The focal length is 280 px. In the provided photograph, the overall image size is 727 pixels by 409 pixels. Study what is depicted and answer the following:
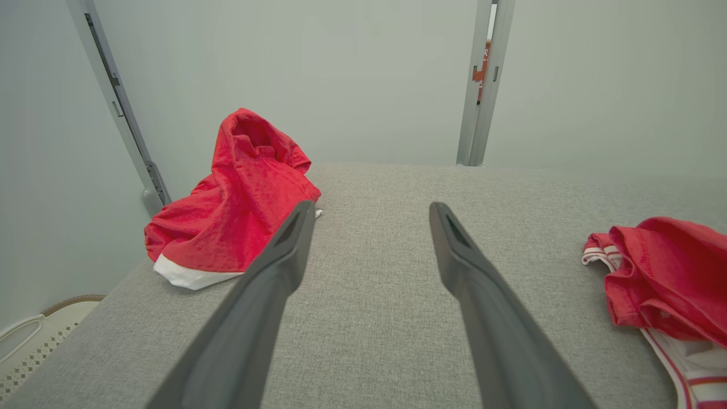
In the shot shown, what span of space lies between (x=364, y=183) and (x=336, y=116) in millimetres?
407

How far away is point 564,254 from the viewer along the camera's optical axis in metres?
0.274

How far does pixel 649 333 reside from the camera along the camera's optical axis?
7.58 inches

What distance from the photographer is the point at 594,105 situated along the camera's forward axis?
68.7 centimetres

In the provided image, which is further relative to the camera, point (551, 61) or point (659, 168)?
point (659, 168)

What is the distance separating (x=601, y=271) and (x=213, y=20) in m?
0.898

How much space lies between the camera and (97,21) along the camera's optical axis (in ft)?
2.276

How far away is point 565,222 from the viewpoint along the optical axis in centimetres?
31.9

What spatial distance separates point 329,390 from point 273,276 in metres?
0.158

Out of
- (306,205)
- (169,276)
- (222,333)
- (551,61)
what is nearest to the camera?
(222,333)

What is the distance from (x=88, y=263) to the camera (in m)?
0.563

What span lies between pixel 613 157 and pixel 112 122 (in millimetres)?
1261

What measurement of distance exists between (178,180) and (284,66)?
0.548 metres

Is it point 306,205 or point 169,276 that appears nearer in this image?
point 306,205

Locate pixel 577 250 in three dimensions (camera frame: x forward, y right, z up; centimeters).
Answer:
(27.8, 21.9, -5.6)

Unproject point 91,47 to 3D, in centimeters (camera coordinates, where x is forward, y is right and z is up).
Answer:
(53.9, -56.1, 30.7)

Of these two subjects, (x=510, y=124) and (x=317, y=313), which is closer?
(x=317, y=313)

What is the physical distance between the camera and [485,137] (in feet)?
2.508

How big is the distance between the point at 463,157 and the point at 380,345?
68.9 cm

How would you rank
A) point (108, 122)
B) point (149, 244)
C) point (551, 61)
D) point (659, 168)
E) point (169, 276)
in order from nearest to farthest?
point (169, 276)
point (149, 244)
point (108, 122)
point (551, 61)
point (659, 168)

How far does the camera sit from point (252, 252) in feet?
0.909

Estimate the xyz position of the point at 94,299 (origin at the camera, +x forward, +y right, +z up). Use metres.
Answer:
(0.527, -0.537, -0.208)

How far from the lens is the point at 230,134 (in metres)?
0.286
